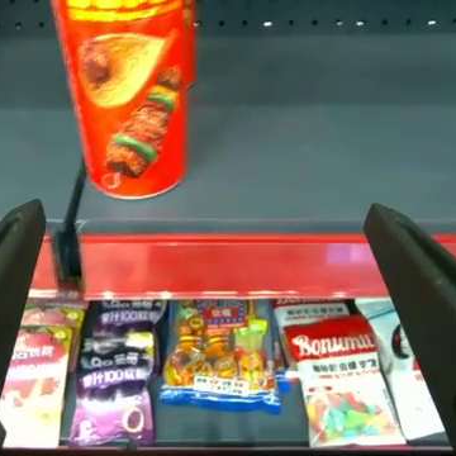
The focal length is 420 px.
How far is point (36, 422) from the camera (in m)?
0.552
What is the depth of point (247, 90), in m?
0.357
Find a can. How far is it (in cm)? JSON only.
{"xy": [122, 37], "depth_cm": 19.4}
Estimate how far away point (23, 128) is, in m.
0.319
